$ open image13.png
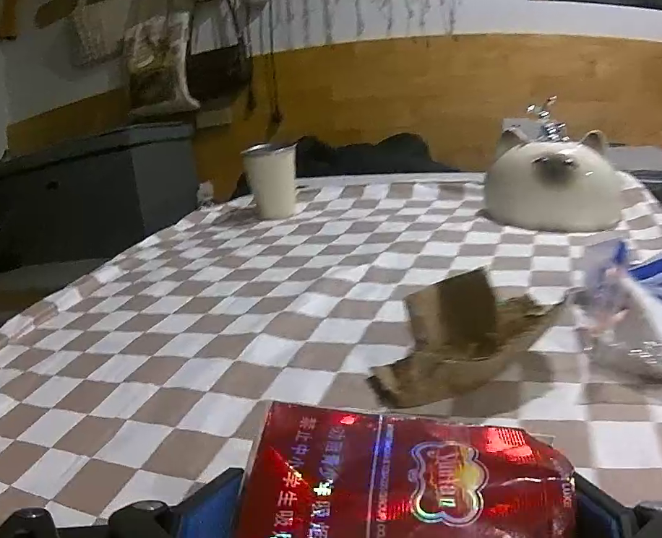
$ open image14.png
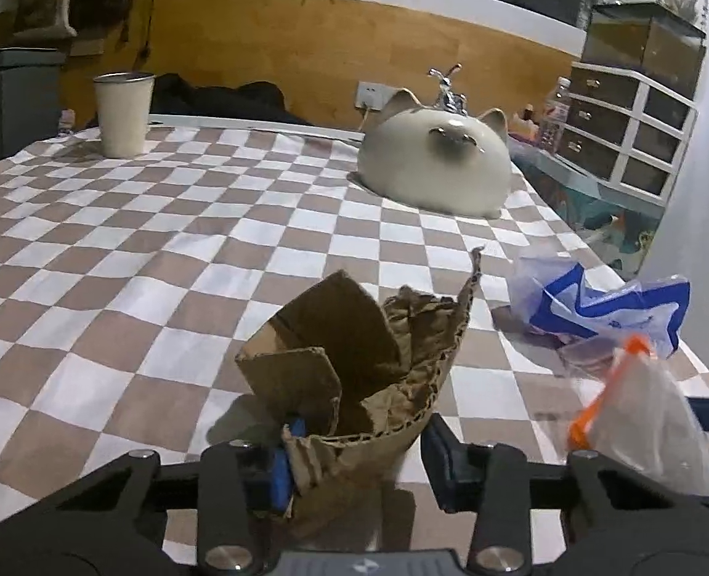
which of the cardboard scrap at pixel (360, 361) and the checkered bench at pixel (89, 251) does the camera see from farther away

checkered bench

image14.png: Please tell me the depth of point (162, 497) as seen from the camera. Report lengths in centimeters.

8.1

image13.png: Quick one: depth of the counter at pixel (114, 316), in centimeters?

48.7

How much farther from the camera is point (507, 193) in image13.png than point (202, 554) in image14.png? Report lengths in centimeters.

55.9

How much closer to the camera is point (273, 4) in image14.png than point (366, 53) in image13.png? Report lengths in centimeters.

36.1

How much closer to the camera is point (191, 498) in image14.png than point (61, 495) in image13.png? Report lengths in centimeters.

15.9

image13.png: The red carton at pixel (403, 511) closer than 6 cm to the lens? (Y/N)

N

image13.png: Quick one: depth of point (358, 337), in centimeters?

38.5

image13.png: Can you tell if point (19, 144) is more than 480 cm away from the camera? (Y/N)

N

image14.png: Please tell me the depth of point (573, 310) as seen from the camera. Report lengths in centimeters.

24.8

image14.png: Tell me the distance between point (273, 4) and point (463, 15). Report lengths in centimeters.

58.9

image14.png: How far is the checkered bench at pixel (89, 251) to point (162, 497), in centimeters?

26.6

